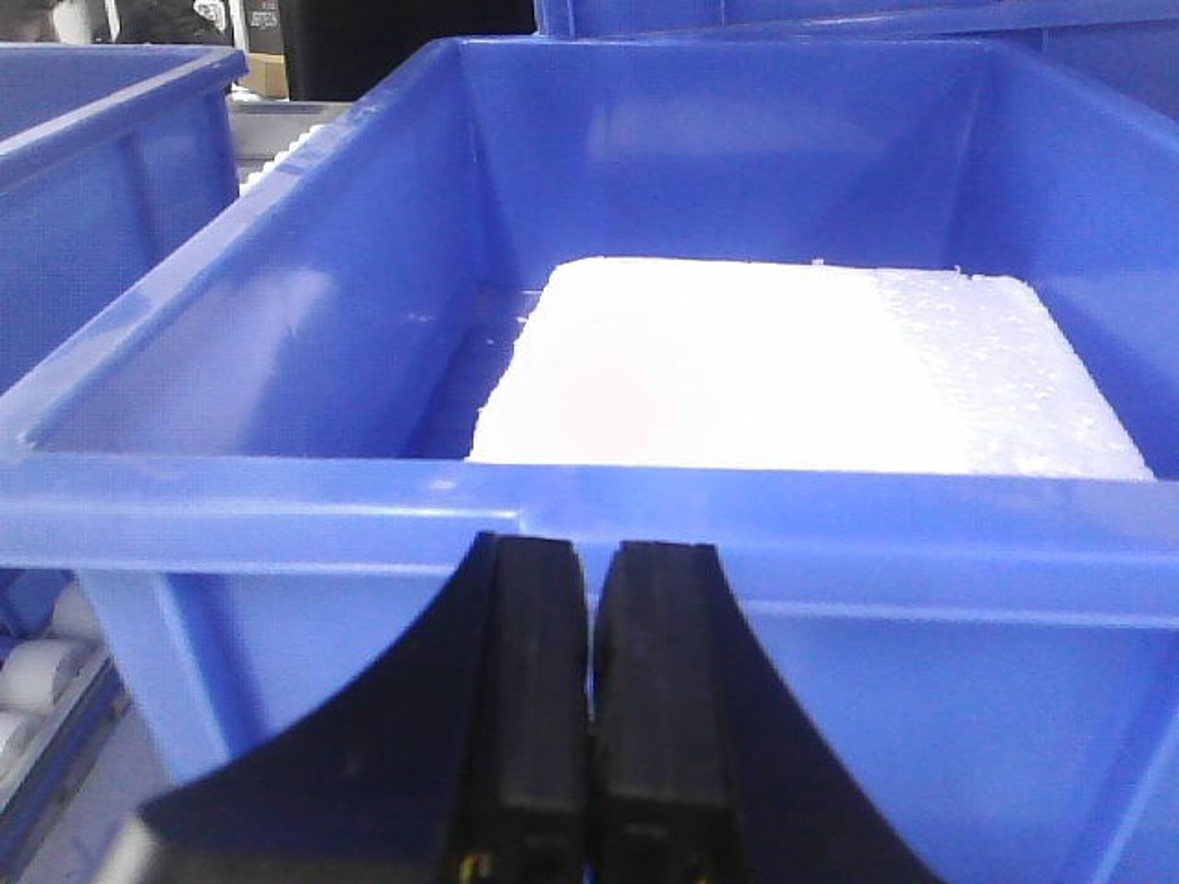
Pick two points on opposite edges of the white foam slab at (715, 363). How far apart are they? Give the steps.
Physical span ≈ 24.1 cm
Opposite edges: (513, 358), (1088, 373)
Span in the image = √((1088 - 513)² + (373 - 358)²) = 575 px
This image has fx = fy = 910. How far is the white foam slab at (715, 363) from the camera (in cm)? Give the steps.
Depth = focal length × physical span / span in the image = 910 × 24.1 / 575 = 38.1 cm
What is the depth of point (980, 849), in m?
0.21
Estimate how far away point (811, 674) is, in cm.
18.1
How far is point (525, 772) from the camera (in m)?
0.08
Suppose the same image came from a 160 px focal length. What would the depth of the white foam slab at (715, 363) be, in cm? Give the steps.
Depth = focal length × physical span / span in the image = 160 × 24.1 / 575 = 6.7 cm
